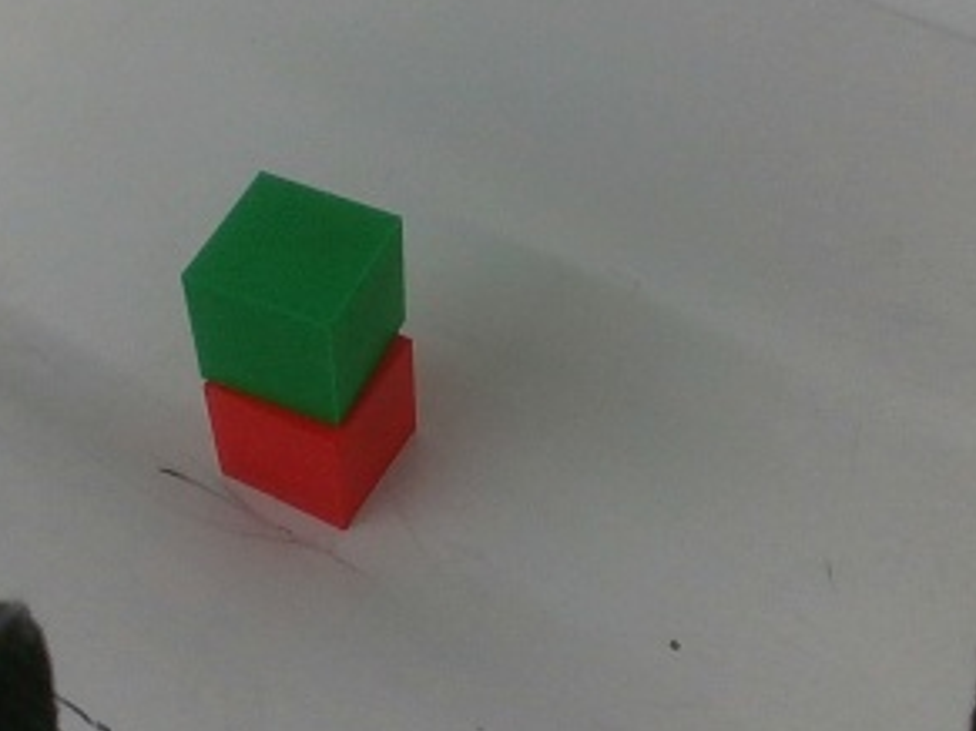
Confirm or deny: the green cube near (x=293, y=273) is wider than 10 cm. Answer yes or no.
No
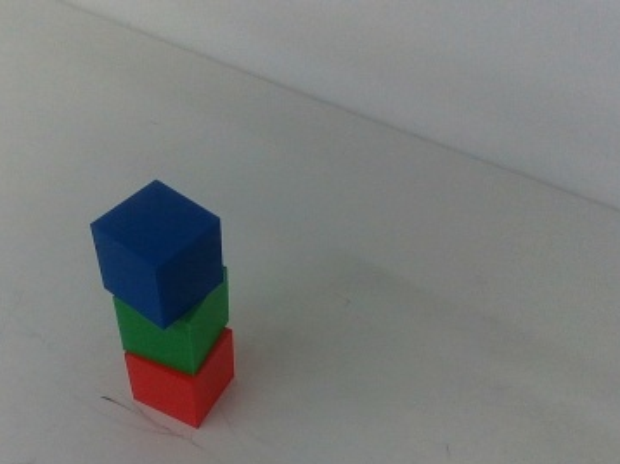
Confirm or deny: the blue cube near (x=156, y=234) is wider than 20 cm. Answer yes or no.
No
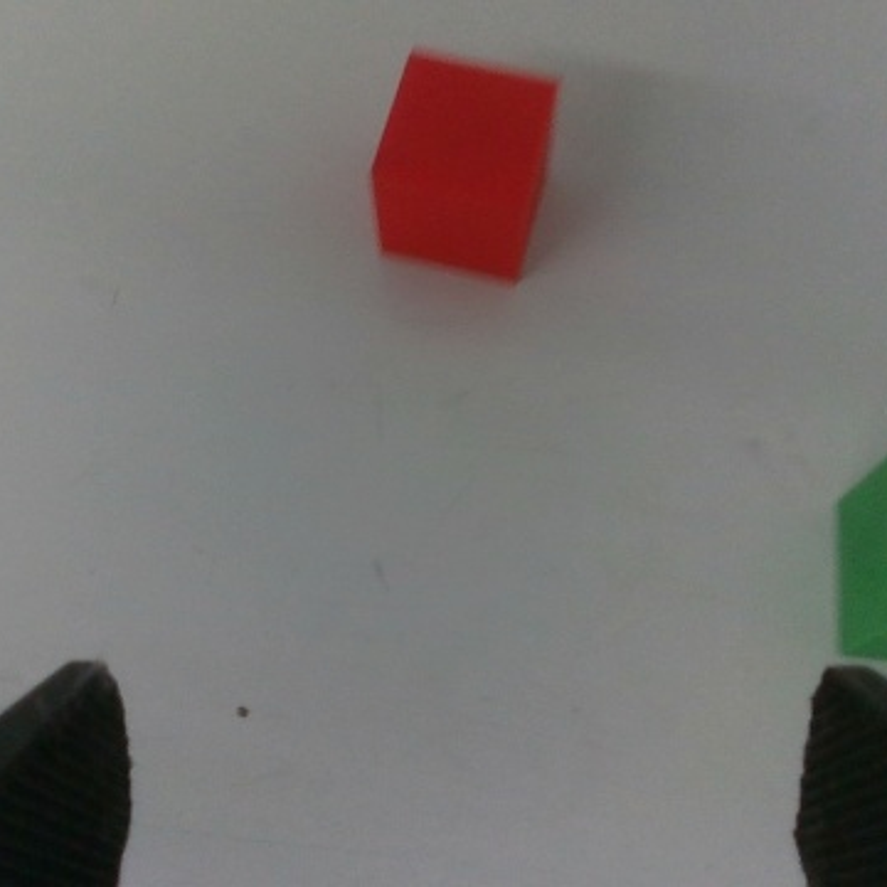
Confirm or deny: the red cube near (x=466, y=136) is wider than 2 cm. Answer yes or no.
Yes
